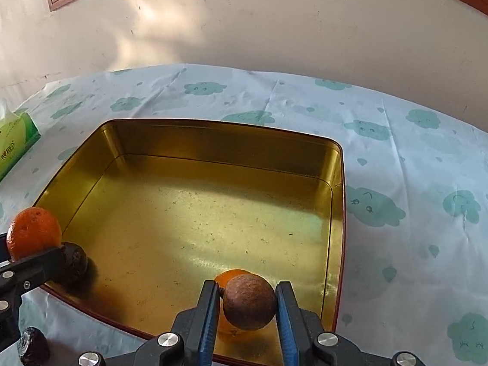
How wide does the brown ball fruit at (250, 302) measure? Reply in plain English.
22 mm, roughly.

How far is the dark wrinkled fruit at (75, 259) to the brown ball fruit at (250, 302)? Reply in plain English.
Around 153 mm.

